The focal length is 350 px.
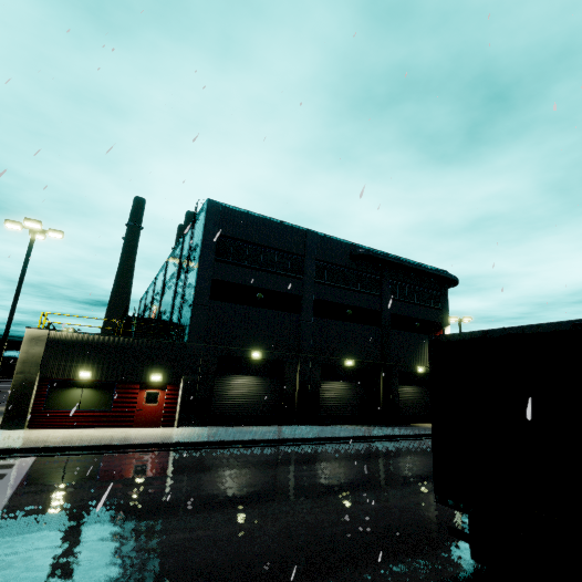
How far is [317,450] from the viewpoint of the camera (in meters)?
17.1

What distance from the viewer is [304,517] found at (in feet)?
27.8

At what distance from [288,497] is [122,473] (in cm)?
571

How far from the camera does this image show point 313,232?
2874cm

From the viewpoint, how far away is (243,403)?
78.5 feet

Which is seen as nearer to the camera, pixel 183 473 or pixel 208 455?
pixel 183 473

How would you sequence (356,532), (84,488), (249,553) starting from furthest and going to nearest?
(84,488), (356,532), (249,553)

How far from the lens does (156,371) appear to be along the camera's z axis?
21.5 metres

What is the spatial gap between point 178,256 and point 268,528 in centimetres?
2715

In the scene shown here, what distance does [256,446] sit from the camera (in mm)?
17426

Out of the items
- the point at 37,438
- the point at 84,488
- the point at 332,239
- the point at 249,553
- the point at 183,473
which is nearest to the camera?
the point at 249,553

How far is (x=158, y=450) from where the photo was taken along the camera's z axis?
15487 mm

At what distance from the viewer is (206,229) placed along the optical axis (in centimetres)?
2450

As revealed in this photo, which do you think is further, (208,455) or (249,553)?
(208,455)

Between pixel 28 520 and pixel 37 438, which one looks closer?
pixel 28 520

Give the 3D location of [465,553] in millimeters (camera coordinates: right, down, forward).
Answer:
(3424, 5141, 6775)

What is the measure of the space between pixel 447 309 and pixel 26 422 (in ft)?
110

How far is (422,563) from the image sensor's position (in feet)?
20.8

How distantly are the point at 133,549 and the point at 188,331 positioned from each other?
16592 mm

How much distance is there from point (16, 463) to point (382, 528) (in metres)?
12.3

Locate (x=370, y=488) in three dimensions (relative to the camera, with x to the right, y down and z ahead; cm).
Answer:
(251, 620, 1104)

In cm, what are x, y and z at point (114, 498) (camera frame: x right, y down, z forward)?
(-447, 529, 939)

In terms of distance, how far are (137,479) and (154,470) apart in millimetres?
1167
